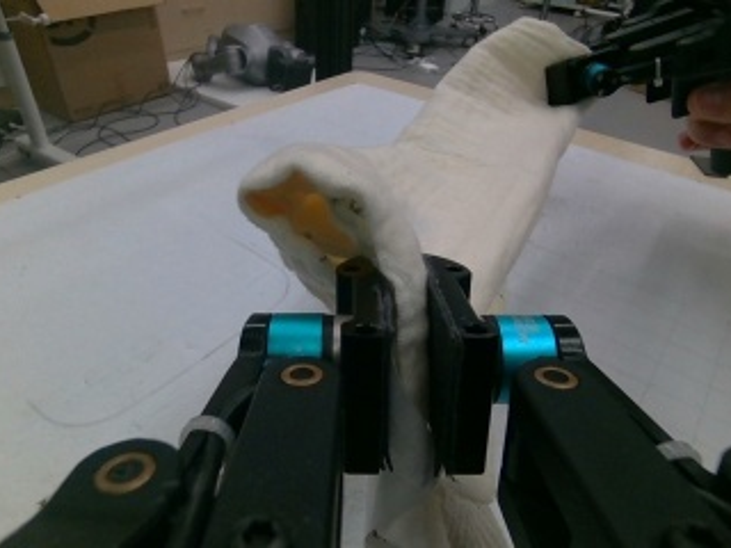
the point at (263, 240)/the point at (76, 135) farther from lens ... The point at (76, 135)
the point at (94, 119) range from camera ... 2087mm
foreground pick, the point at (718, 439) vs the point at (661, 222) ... The point at (718, 439)
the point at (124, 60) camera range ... 2106mm
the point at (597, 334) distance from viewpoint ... 273mm
